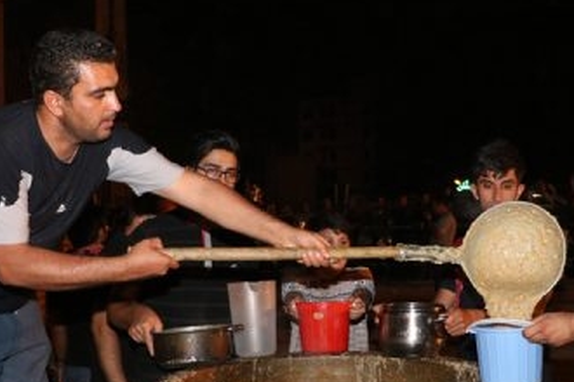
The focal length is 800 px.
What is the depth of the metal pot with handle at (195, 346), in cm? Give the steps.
Edges: (152, 351), (233, 341)
Actual span ≈ 32.5 cm
Span in pixels = √((233 - 152)² + (351 - 341)²) = 82 px
Distance from the camera = focal length × actual span / span in pixels = 800 × 32.5 / 82 = 317.1 cm
